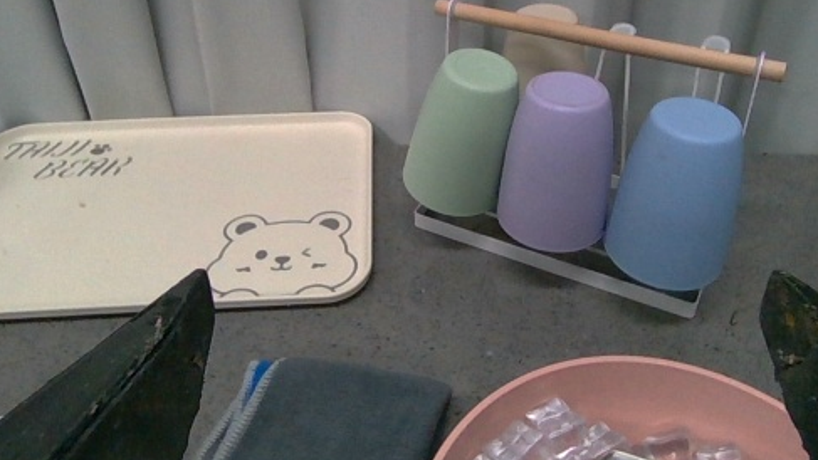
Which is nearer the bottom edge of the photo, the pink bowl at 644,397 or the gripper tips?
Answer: the pink bowl at 644,397
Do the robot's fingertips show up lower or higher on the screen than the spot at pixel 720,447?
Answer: higher
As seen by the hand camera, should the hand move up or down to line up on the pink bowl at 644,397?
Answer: down
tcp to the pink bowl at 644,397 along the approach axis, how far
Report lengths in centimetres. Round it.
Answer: 14
